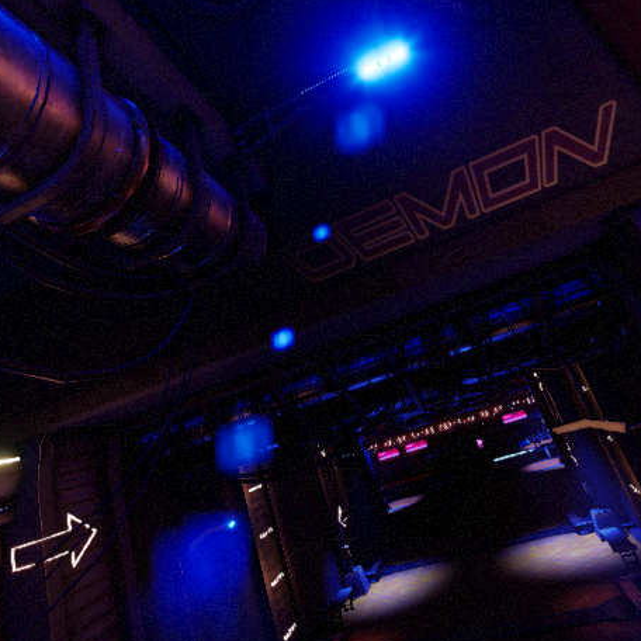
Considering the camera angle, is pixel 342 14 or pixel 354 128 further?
pixel 342 14

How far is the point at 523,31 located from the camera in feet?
26.3

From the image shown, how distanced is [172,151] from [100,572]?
10225 millimetres

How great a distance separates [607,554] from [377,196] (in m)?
18.7

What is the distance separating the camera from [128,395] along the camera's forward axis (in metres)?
9.10

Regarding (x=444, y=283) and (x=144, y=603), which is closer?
(x=444, y=283)

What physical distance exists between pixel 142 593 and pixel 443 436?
4756 cm

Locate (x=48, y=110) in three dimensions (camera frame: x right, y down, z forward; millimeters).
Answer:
(-2558, -1983, 3967)

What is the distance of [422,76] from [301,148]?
2.76 m

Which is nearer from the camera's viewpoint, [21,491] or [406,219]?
[406,219]

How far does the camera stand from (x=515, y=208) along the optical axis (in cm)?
743

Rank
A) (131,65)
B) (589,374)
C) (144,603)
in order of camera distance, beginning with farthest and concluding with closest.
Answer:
1. (589,374)
2. (144,603)
3. (131,65)

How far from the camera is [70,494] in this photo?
35.9 ft

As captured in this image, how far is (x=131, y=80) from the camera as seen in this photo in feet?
18.0

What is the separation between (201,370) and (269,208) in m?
3.51

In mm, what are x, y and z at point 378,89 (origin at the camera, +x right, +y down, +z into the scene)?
(1184, -4736, 8789)

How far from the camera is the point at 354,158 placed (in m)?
8.63

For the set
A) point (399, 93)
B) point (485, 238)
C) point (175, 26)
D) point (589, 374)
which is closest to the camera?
point (485, 238)

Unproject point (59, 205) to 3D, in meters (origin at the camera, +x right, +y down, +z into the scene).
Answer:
(-2.87, -1.27, 4.74)

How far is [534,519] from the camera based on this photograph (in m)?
26.0

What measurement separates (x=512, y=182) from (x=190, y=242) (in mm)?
5411

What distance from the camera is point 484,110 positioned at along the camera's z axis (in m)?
7.96

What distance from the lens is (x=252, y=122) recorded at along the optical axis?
25.6 ft
